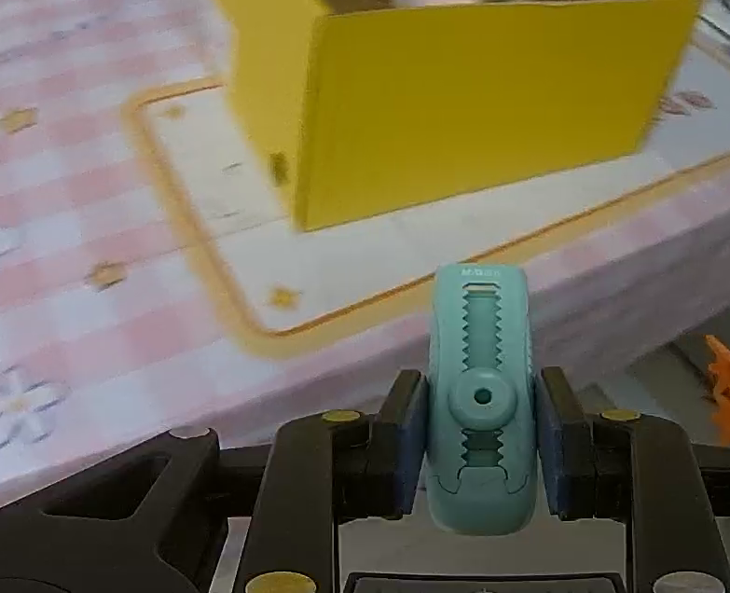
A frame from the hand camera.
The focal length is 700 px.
The distance between the lens and the spot at pixel 557,24 is 31.0 cm.
By my estimate, the spot at pixel 20,39 is 43.5 cm from the camera.
Looking through the camera, the spot at pixel 594,425 is about 10.2 cm away.
